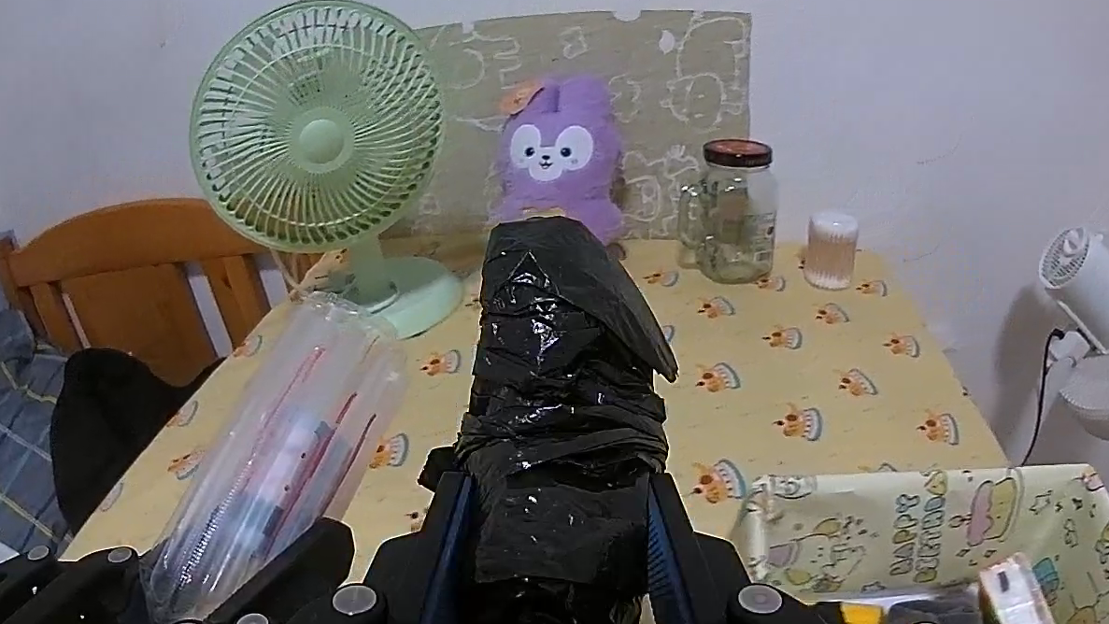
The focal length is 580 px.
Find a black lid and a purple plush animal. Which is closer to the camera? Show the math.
Black lid: at (749, 155), depth ≈ 51.1 cm
Purple plush animal: at (558, 147), depth ≈ 56.9 cm
Comparison: 51.1 < 56.9
Closer: black lid
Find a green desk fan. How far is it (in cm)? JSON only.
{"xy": [319, 121], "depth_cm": 37.9}
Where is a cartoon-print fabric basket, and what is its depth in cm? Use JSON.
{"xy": [859, 534], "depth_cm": 22.3}
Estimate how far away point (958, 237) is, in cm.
61.9
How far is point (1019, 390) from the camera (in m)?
0.719
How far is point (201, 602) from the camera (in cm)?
10.6
